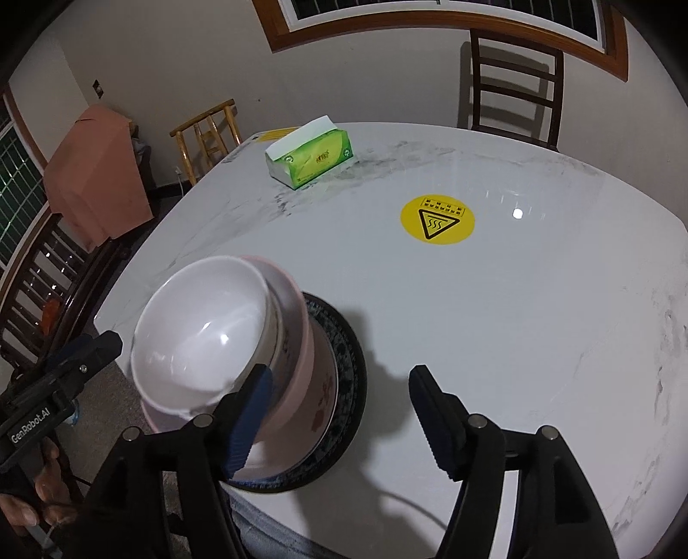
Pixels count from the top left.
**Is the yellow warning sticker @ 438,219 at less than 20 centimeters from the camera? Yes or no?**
no

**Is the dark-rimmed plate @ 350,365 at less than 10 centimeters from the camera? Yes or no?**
no

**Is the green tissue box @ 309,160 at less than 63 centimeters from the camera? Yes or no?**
yes

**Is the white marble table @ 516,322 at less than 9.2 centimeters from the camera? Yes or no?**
no

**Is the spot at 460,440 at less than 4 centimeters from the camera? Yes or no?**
no

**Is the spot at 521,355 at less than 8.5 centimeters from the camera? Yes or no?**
no

